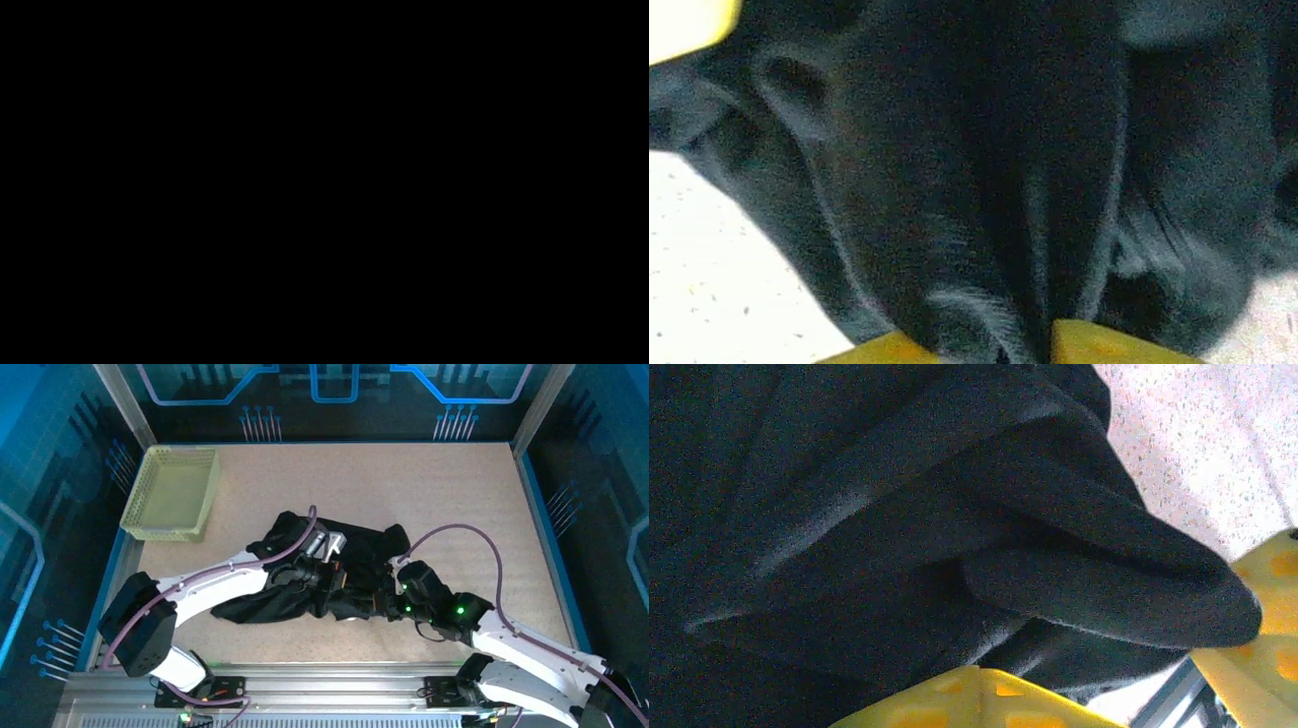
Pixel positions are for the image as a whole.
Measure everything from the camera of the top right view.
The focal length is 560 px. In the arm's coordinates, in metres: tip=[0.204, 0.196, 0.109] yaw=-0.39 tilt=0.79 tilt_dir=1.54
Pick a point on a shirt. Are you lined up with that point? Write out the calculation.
Shirt: at (993, 349)
Going straight down, the gripper lands at: (1003, 348)
Gap right in the image ≈ 0.003 m
Gap up in the image ≈ 0.001 m
Image right, in the arm's axes = (cos(yaw), sin(yaw)) = (cos(-0.39), sin(-0.39)) = (0.925, -0.380)
Image up, in the arm's axes = (-sin(yaw), cos(yaw)) = (0.380, 0.925)
Move = gap right · image right + gap up · image up = 0.003 · (0.925, -0.380) + 0.001 · (0.380, 0.925) = (0.003, 0.000) m
Goal = tip + move = (0.204, 0.196) + (0.003, 0.000) = (0.207, 0.196) m
Length of the move = √(0.003² + 0.000²) = 0.003 m
Lined up (within 0.02 m)? 0.003 < 0.02, so yes
